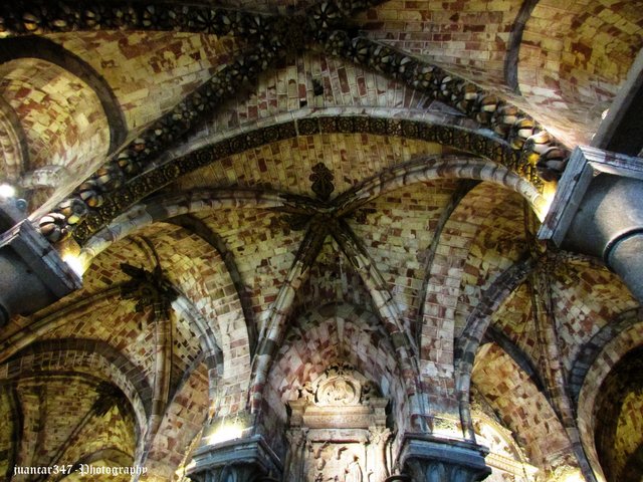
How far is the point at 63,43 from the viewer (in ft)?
21.0

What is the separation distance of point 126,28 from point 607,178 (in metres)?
5.14

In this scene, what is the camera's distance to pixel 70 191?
5.75 metres

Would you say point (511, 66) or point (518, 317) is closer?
point (511, 66)

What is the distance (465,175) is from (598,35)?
2.16 m

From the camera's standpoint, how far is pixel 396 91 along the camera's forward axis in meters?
6.79

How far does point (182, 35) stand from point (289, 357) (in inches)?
179

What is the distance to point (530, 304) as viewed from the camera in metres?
8.95

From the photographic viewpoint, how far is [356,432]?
25.0 ft

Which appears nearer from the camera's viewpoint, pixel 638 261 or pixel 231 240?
pixel 638 261

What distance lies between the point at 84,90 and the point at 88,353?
15.8 feet

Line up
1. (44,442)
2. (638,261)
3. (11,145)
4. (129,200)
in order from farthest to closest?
(44,442), (11,145), (129,200), (638,261)

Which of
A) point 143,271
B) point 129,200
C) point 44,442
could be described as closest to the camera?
point 129,200

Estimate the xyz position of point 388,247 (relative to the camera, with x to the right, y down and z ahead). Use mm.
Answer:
(961, 94, 8141)

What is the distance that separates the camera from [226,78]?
6906 mm

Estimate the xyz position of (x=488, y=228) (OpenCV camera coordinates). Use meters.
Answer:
(2.36, -0.18, 7.97)

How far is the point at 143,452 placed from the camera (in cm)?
844

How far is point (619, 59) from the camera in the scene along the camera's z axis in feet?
21.3

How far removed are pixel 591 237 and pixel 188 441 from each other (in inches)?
272

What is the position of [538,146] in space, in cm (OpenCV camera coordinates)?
(185, -81, 484)

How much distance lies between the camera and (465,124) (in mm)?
5969

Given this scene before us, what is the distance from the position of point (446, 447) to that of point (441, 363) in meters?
1.27

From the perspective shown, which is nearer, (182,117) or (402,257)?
(182,117)
